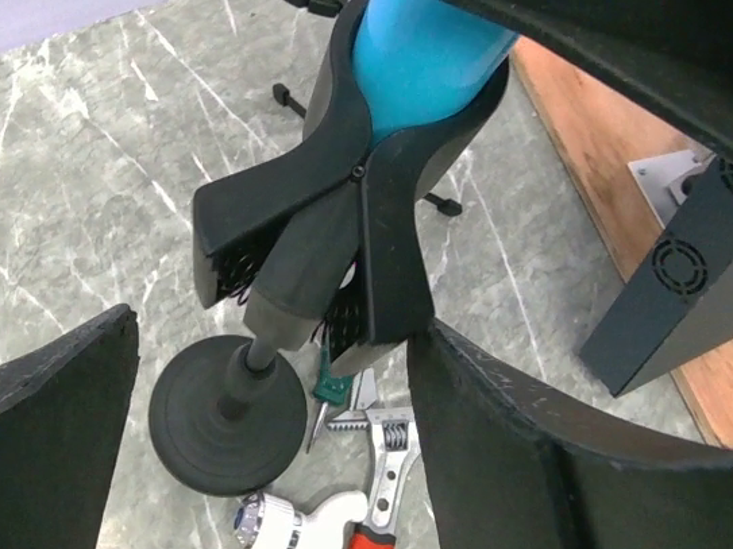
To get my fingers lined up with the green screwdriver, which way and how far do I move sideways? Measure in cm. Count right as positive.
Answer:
+3.1
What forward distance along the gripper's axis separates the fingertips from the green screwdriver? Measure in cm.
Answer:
10.7
